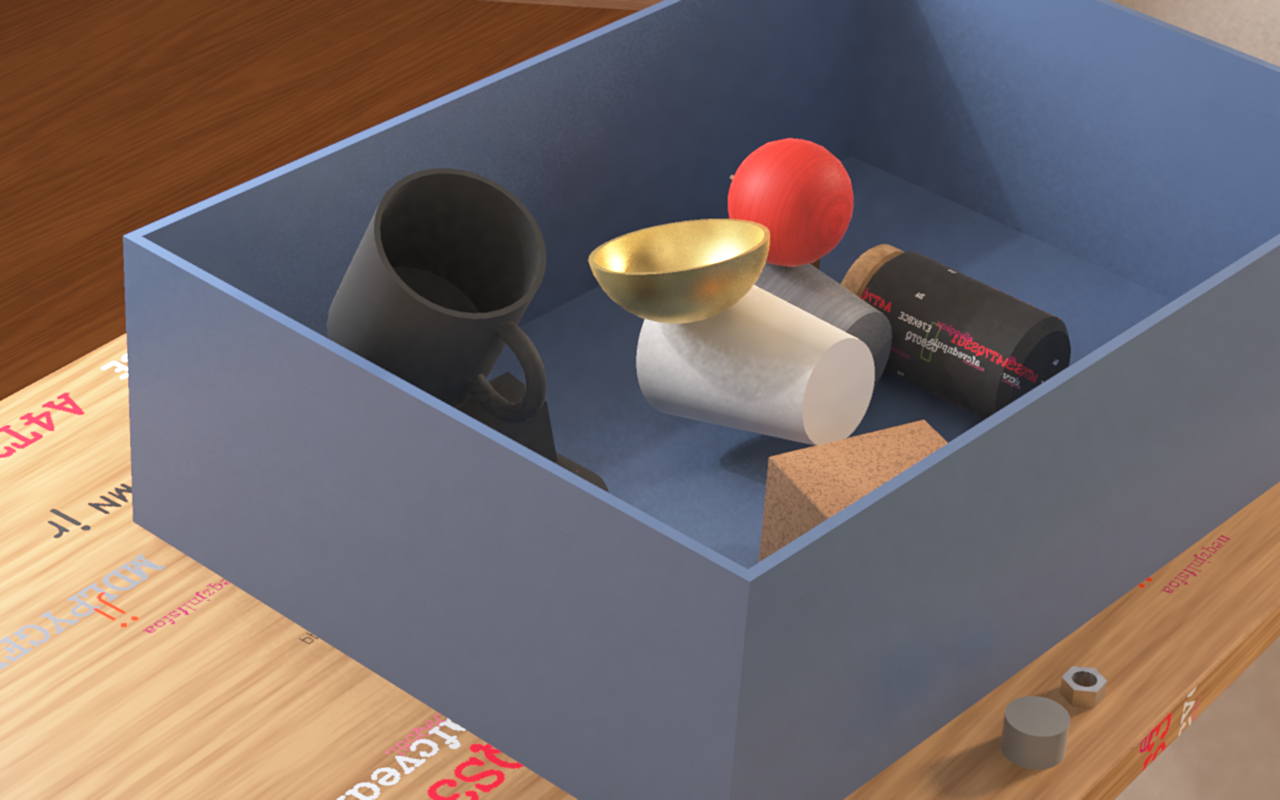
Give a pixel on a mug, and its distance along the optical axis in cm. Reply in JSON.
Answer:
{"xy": [452, 267], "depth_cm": 155.1}

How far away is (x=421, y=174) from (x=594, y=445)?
0.27 meters

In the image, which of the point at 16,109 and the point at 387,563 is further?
the point at 16,109

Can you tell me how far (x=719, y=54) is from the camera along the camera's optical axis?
6.087 ft

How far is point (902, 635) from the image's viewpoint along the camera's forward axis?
4.766ft

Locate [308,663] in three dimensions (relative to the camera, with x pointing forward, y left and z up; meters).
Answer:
(1.538, 0.162, -0.129)

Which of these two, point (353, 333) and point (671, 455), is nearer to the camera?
point (353, 333)

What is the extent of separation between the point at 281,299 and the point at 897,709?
400 mm

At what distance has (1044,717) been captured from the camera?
4.931 feet

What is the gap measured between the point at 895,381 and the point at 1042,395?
0.32 m

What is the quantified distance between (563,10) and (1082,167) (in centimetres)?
252.4

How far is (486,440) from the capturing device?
1.41m

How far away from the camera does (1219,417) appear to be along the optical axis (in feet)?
5.34

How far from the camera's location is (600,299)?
1.84m

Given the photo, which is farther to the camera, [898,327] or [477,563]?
[898,327]

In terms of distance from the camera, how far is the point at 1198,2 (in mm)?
2166

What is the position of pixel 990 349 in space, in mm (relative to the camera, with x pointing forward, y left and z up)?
(1714, -191, 27)

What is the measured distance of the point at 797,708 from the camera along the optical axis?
55.23 inches

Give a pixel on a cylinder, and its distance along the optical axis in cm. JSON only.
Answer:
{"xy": [1035, 732], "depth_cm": 149.3}
